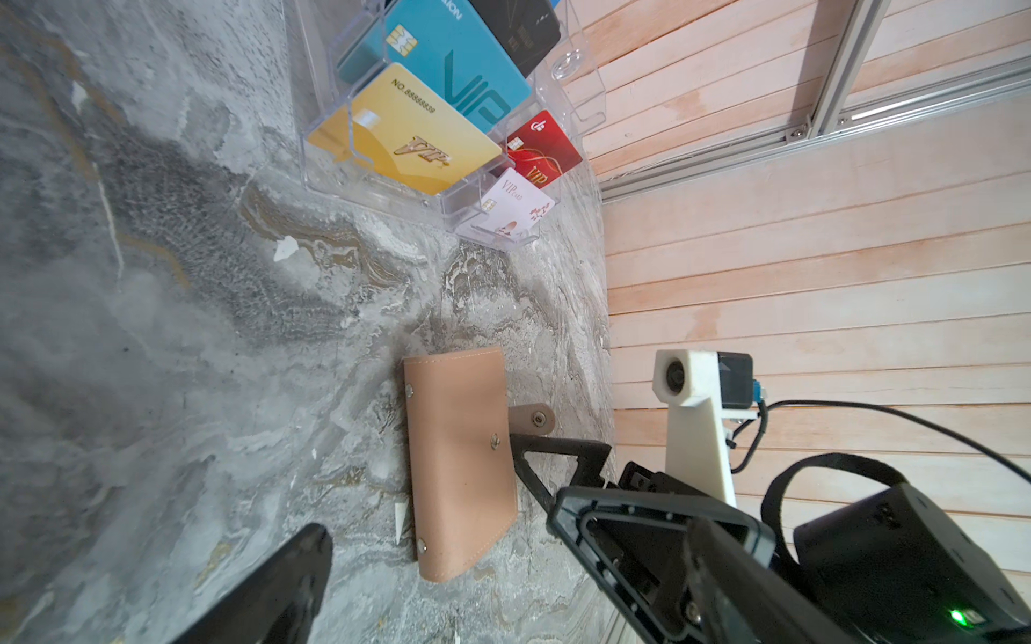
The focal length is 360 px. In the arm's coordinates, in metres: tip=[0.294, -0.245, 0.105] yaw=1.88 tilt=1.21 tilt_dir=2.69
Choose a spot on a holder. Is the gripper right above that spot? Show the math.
Holder: pixel (457, 463)
Going straight down, the gripper lands at: (282, 512)
Error right in the picture ~ 0.072 m
Error up in the picture ~ 0.014 m
Picture right, in the arm's axes = (cos(yaw), sin(yaw)) = (cos(1.88), sin(1.88)) = (-0.304, 0.953)
Picture up, in the arm's axes = (-sin(yaw), cos(yaw)) = (-0.953, -0.304)
Move = error right * picture right + error up * picture up = 0.072 * (-0.304, 0.953) + 0.014 * (-0.953, -0.304) = (-0.035, 0.064) m
New position = tip + move = (0.294, -0.245) + (-0.035, 0.064) = (0.259, -0.181) m
Distance to move = sqrt((-0.035)**2 + 0.064**2) = 0.073 m
Lined up (within 0.02 m)? 0.073 >= 0.02, so no
